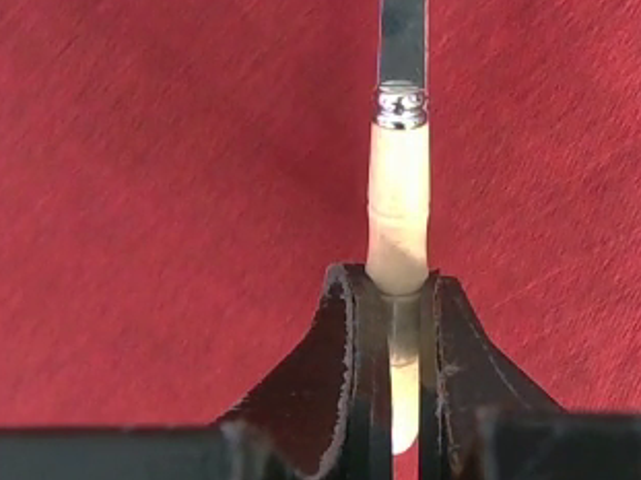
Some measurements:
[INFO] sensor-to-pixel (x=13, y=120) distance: 16.5 cm.
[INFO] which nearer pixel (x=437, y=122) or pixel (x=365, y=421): Pixel (x=365, y=421).
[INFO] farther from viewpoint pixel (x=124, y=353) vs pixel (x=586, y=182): Pixel (x=124, y=353).
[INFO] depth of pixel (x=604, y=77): 14.0 cm.
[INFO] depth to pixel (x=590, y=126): 14.5 cm.
